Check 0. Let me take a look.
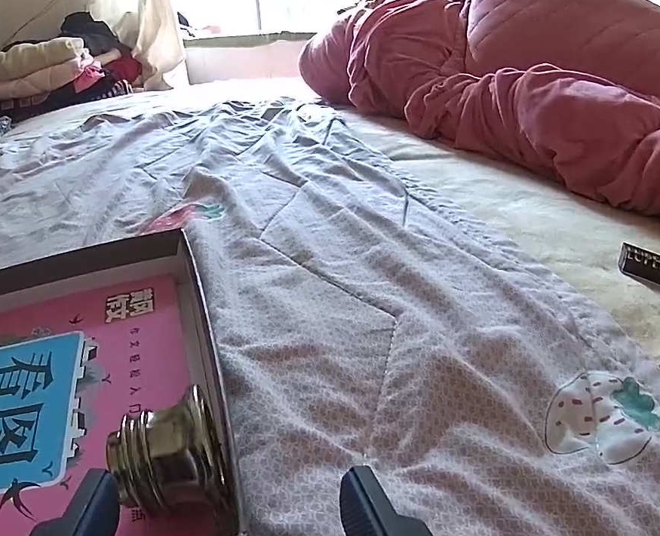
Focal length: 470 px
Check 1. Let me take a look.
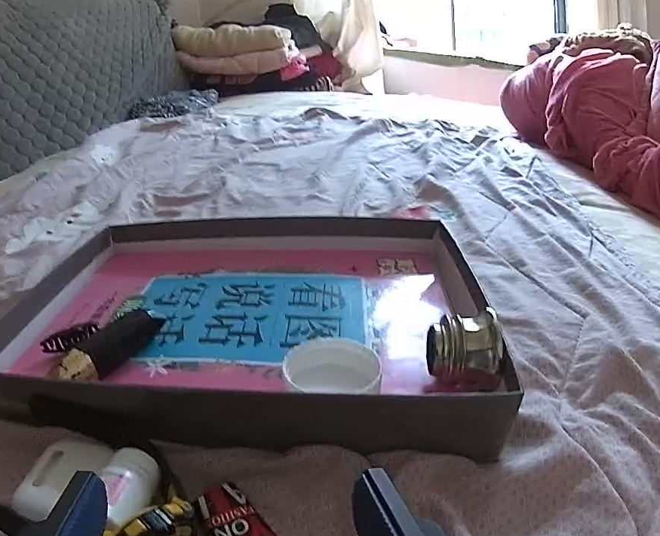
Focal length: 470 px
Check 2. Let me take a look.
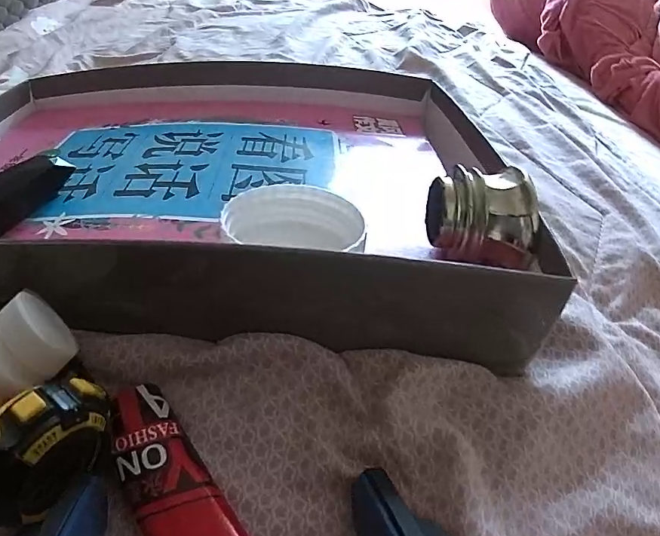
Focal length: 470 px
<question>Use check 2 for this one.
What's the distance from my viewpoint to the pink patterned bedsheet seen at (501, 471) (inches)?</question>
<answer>5 inches</answer>
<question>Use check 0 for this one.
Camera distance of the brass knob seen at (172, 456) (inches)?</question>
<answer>5 inches</answer>
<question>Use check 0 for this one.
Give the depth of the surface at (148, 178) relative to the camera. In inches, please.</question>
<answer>20 inches</answer>
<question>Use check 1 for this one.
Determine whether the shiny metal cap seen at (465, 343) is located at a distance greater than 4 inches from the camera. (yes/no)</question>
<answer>yes</answer>
